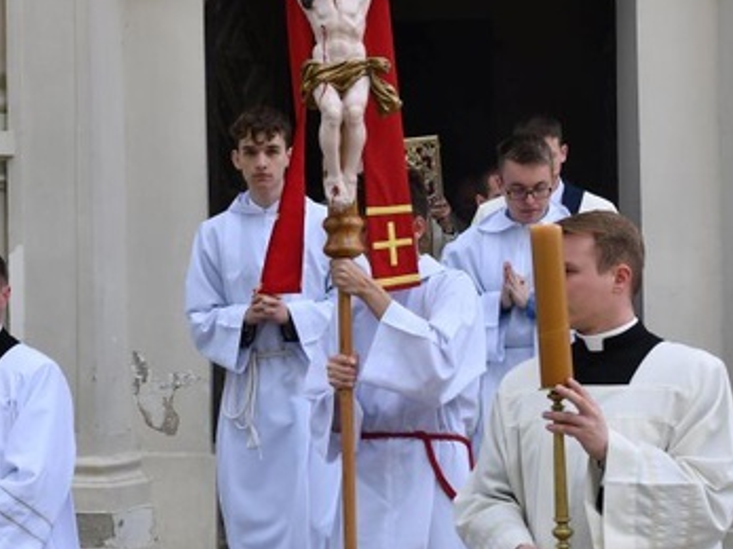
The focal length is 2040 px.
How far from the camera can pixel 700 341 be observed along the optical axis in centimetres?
916

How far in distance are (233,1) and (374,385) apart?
527cm

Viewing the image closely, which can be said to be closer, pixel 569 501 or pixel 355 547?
pixel 569 501

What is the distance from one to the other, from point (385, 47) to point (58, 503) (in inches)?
65.9

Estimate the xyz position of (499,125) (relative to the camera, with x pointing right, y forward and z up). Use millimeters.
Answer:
(966, 14923, 1084)

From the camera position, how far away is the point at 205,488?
8938mm

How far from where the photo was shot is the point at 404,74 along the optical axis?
14.6m

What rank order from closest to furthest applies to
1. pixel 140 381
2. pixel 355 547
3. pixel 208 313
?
pixel 355 547
pixel 208 313
pixel 140 381

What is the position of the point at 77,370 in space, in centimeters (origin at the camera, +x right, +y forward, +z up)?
(-125, 873, -41)

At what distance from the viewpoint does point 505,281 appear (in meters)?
7.42

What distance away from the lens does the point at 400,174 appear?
5.96m

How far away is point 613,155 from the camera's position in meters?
13.8

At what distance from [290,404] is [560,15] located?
8369mm

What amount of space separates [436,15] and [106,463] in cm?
682

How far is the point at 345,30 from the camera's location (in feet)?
19.2

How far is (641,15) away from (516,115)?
567 centimetres

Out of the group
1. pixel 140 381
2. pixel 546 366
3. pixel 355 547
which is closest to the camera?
pixel 546 366

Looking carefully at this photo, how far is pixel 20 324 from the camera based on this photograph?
28.9ft

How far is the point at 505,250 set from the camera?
7582 mm

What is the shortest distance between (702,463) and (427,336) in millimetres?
1492

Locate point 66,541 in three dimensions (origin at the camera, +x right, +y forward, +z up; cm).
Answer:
(-86, 580, -77)

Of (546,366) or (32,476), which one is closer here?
(546,366)
